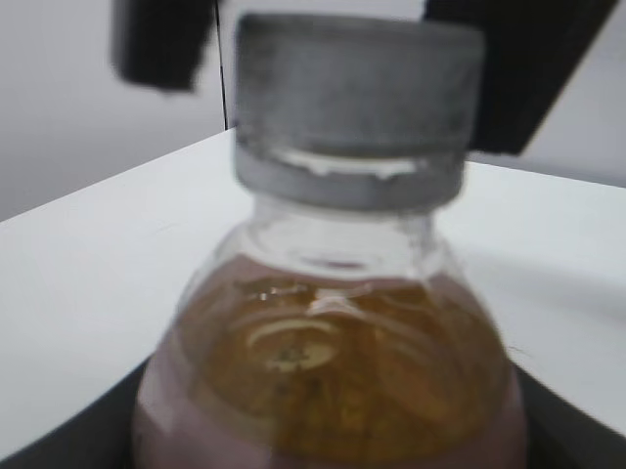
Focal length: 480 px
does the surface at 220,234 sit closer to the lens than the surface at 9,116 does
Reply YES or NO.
YES

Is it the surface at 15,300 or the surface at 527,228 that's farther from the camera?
the surface at 527,228

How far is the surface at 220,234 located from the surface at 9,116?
about 11.8 in

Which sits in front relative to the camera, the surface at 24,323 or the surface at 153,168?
the surface at 24,323

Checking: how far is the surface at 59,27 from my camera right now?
about 22.0 in

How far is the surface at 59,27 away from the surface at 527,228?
about 21.9 in

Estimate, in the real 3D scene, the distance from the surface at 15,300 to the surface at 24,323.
about 1.3 in

